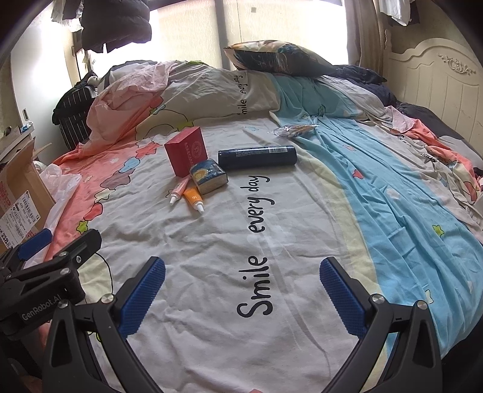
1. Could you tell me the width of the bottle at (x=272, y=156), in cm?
about 3.4 centimeters
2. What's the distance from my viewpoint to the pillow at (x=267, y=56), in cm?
about 47.3 centimeters
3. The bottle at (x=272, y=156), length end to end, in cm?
about 13.2 centimeters
